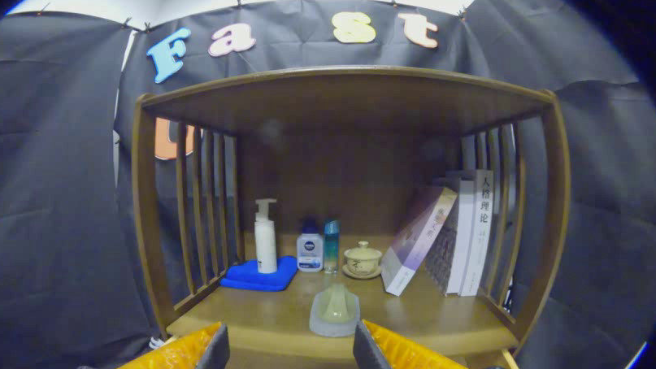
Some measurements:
1. what is distance of the folded blue cloth near x=260, y=277 to the camera
No need to be exact.
Approx. 19in
2. what is distance of the slim teal bottle near x=331, y=245 to the camera
No need to be exact.
Approx. 22in
3. Check if the wooden cabinet near x=347, y=102 is closer to camera than the white pump bottle near x=265, y=238.
Yes
4. Where along the depth axis is the cream lidded cup near x=363, y=259, counting from the camera? No need to be exact.
Approx. 20in
